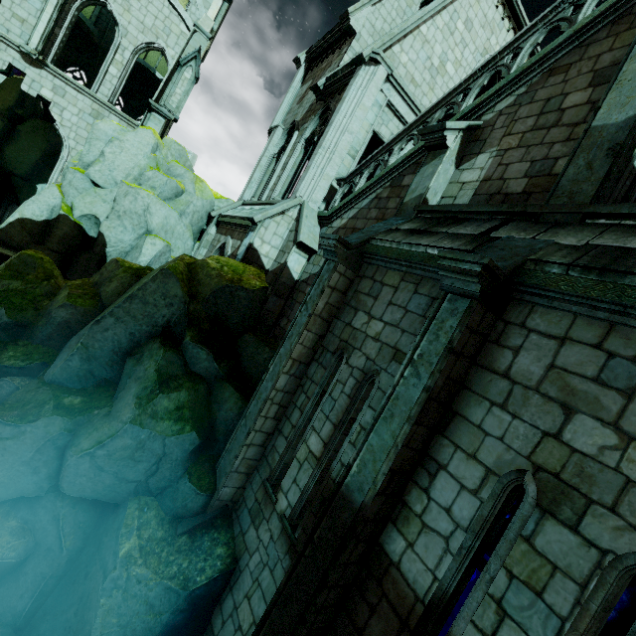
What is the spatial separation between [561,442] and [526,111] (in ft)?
20.7

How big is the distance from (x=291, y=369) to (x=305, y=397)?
2.06ft

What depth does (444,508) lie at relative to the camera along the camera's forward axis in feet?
12.3

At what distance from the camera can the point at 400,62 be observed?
11312mm

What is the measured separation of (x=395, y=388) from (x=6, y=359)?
8.60 m

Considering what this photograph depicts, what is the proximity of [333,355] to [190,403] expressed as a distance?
3.30m

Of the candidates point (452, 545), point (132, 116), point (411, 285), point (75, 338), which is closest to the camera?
point (452, 545)

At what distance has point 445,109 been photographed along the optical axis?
8.00m

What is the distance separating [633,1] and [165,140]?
17.1 metres

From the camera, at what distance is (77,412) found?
629 centimetres

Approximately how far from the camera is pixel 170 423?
6414mm

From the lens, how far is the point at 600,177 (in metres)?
4.34

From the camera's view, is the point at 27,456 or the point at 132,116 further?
the point at 132,116

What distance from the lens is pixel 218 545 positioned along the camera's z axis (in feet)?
20.4

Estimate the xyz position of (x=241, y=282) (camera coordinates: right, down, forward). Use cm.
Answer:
(-204, -95, 854)

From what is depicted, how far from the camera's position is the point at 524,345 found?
3.74 metres

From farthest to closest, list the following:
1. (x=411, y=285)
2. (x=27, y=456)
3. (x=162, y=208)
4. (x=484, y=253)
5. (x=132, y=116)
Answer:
(x=132, y=116), (x=162, y=208), (x=27, y=456), (x=411, y=285), (x=484, y=253)

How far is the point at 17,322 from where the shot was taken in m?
7.58

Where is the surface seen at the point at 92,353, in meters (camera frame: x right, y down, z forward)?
(-4.96, 0.78, 7.01)

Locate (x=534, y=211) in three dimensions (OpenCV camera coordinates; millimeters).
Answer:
(3300, -1631, 4855)

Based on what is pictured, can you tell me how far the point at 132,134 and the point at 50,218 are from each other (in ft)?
17.4

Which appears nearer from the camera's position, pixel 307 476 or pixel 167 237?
pixel 307 476
